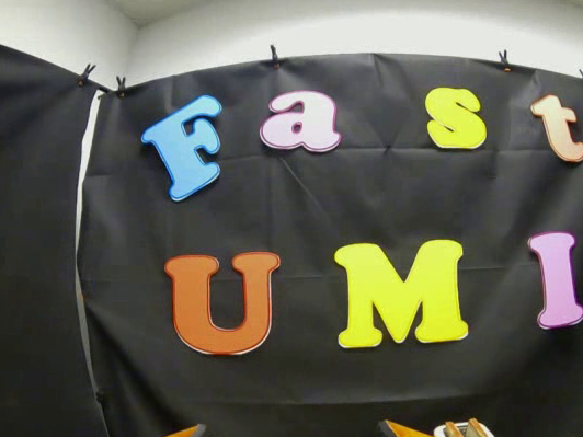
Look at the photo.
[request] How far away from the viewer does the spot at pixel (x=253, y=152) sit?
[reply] 98.1 cm
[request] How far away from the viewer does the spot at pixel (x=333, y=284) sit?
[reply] 83.1 cm
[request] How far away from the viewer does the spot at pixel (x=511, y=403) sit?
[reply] 65.4 cm
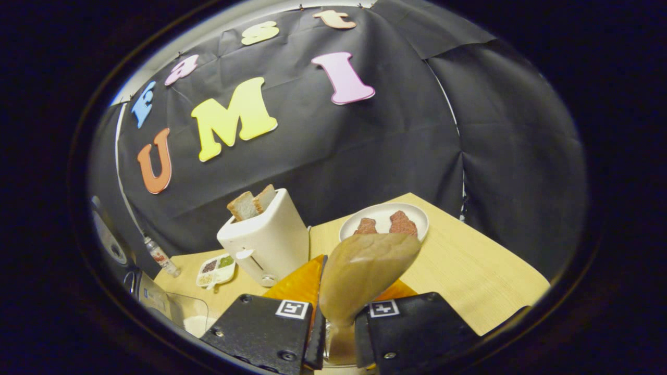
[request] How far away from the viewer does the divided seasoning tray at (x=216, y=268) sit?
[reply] 34.2 cm
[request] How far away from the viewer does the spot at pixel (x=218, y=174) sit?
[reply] 51.4 cm
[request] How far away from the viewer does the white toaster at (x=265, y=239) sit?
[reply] 23.0 cm
